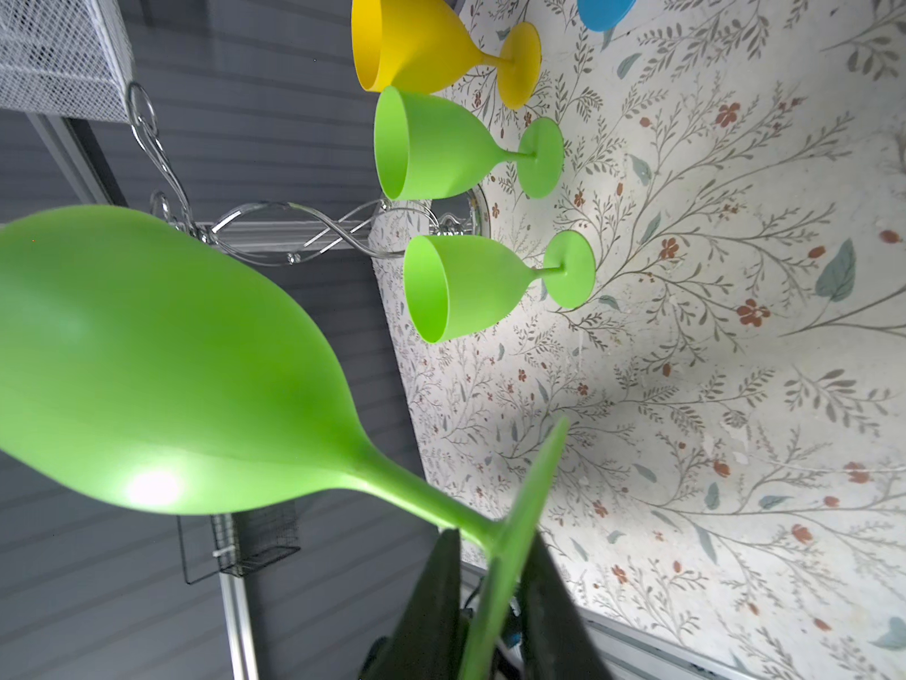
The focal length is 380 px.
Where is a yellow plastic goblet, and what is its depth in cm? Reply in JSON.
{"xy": [415, 50], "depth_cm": 32.2}
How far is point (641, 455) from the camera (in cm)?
35.6
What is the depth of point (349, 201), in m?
0.87
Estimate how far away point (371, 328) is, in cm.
93.1
